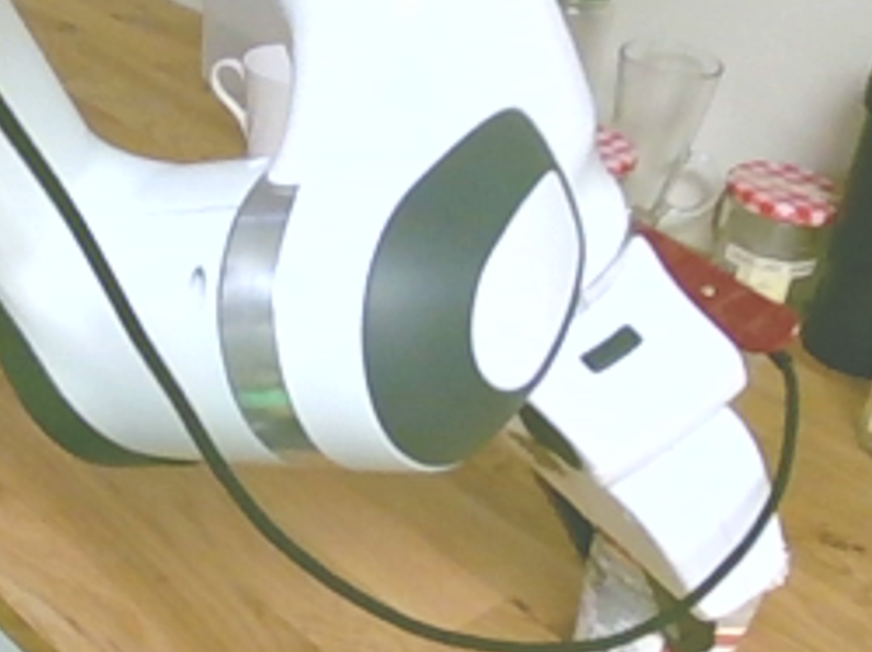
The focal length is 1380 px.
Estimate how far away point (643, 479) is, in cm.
45.9
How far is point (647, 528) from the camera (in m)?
0.46
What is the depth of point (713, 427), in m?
0.46
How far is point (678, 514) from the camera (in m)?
0.46
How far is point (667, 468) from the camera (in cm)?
45.9
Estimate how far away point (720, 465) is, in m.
0.46
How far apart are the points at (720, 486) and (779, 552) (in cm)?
4.1
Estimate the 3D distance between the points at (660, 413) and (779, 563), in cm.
8.1
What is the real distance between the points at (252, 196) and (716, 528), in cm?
19.6
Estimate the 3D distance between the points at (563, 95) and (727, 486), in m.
0.14
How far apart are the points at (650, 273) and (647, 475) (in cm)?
7.0
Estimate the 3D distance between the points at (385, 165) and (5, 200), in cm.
11.1
